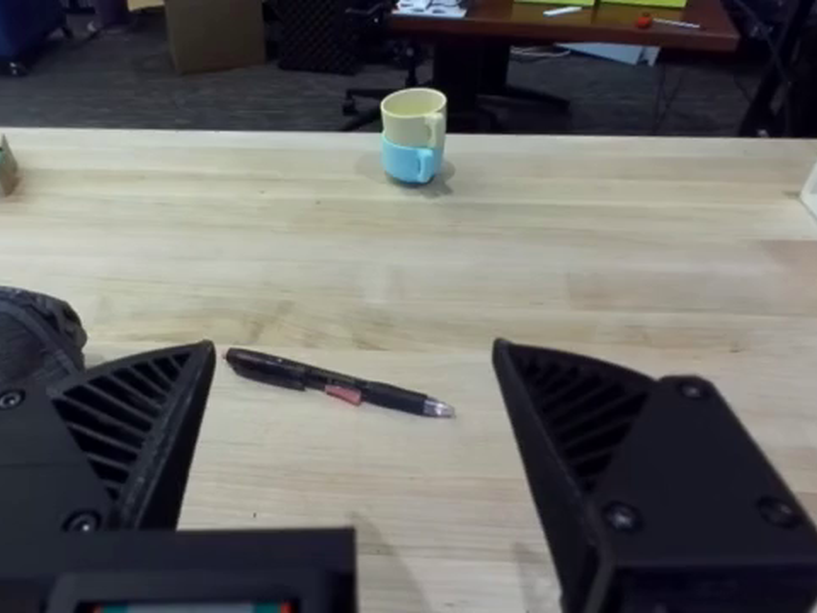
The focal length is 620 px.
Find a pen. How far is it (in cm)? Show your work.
Location: (268, 368)
Edge pixels: (226, 359), (453, 413)
Apparent span = sqrt((453 - 226)^2 + (413 - 359)^2) = 233 px
Actual span ≈ 14.2 cm
Distance from the camera = focal length * actual span / apparent span = 620 * 14.2 / 233 = 37.8 cm
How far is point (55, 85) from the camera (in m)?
3.004
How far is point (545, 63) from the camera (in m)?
2.947
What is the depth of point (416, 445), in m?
0.347
